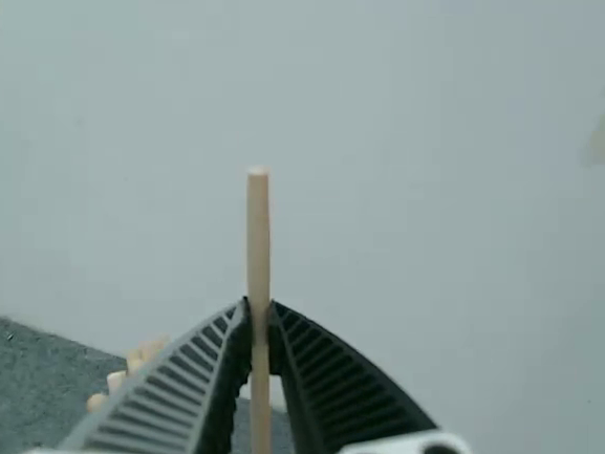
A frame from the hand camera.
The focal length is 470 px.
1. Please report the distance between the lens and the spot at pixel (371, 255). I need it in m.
approx. 0.433 m
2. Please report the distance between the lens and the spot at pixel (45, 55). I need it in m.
approx. 0.405 m
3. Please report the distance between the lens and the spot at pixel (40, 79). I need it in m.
approx. 0.410 m
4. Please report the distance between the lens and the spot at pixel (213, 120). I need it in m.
approx. 0.411 m
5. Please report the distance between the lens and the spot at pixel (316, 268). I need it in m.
approx. 0.438 m
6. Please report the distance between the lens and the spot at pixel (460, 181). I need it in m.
approx. 0.414 m
